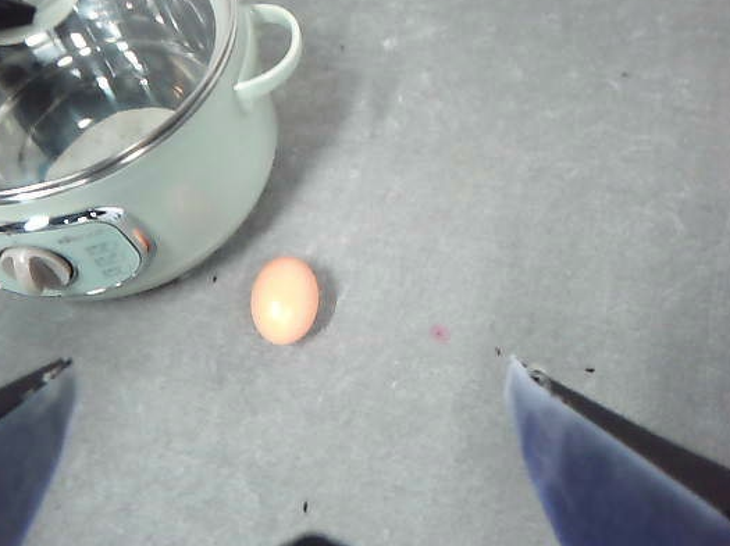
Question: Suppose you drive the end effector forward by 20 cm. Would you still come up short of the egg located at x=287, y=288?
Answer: yes

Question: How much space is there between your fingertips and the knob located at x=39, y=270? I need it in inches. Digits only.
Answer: 10.7

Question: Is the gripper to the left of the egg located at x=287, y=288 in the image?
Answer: no

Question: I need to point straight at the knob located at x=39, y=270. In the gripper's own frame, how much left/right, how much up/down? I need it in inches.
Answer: 5.9 to the left, 2.6 down

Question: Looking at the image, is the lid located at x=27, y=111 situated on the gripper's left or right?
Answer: left

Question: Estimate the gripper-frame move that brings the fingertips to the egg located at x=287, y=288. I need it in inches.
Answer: 0.4 to the left, 3.5 down, 9.5 forward

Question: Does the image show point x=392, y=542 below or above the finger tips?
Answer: below

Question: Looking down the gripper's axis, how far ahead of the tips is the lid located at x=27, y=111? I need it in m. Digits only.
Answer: 0.365

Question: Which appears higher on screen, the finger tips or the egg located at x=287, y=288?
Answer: the egg located at x=287, y=288

